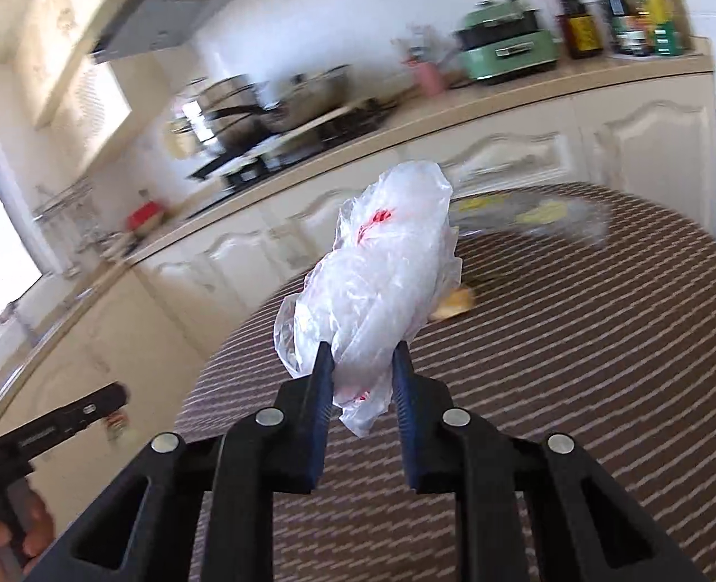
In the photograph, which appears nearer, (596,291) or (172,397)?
(596,291)

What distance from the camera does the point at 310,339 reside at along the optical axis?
0.129 meters

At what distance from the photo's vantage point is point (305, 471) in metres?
0.069

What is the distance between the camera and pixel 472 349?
245 millimetres

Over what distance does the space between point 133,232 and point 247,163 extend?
1045 mm

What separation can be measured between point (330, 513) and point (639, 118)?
2.747 ft

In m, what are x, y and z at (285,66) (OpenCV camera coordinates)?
(-0.292, -0.873, 1.127)

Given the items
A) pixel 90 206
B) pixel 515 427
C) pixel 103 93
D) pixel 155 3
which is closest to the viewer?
pixel 515 427

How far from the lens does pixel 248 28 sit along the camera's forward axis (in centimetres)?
104.6

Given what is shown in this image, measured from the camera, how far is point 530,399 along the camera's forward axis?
0.188m

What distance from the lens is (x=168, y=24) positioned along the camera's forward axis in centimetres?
88.7

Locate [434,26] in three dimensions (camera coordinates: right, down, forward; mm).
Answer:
(258, -889, 897)

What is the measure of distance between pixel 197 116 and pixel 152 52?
715 millimetres

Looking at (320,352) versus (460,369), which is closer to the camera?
(320,352)

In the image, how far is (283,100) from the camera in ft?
2.776

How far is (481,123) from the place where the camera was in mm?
613

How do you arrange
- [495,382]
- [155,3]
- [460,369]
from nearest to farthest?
[495,382] < [460,369] < [155,3]

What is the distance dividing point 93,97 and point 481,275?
1.790m

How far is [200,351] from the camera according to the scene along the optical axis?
152.6cm

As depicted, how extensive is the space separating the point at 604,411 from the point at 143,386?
1.525 meters

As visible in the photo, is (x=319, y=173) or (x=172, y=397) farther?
(x=172, y=397)

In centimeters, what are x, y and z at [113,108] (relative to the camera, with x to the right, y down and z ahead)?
(-110.1, -78.4, 108.7)

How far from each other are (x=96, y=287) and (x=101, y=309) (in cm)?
9.0
